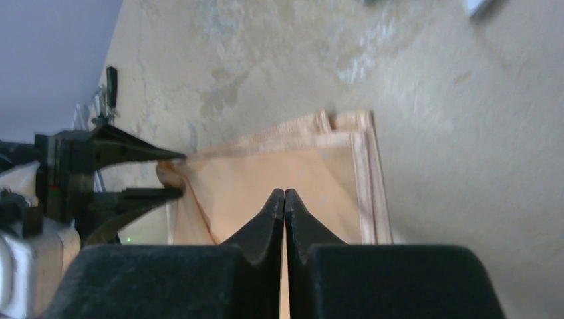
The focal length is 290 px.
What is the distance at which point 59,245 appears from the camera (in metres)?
0.141

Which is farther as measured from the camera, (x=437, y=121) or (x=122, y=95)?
(x=122, y=95)

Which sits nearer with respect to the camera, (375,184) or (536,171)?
(536,171)

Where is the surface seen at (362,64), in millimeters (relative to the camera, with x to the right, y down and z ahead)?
(44, -58, 168)

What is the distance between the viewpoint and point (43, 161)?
180 millimetres

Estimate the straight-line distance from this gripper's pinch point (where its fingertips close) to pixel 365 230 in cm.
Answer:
5.6

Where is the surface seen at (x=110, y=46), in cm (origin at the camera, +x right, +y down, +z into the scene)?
(-28.0, -18.7, 45.2)

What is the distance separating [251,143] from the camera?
0.234m

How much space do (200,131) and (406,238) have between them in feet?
0.688

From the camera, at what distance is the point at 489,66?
0.418 ft

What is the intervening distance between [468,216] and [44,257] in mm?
200

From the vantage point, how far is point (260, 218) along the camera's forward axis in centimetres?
10.2

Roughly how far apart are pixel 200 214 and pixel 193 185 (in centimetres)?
3.1

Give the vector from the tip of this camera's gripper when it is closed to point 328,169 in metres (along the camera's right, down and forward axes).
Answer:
(0.028, -0.012, 0.035)

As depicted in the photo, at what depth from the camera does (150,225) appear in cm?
36.4

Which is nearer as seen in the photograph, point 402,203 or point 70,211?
point 402,203

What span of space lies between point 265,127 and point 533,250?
171 mm

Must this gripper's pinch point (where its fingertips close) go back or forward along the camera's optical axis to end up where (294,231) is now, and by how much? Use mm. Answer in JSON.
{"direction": "back", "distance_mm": 60}

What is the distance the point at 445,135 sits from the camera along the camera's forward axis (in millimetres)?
140

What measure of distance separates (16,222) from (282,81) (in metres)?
0.169

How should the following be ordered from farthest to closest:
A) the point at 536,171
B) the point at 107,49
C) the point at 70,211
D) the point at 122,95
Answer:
the point at 107,49
the point at 122,95
the point at 70,211
the point at 536,171

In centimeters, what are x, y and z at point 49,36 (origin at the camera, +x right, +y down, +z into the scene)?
(-37.2, -19.9, 44.6)

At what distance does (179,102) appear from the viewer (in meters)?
0.310

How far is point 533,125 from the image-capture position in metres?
0.118

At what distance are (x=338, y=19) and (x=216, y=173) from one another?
6.48 inches

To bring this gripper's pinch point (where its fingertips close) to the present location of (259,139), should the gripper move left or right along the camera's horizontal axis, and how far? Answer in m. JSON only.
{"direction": "left", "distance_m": 0.020}

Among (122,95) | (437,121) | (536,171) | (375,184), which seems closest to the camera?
(536,171)
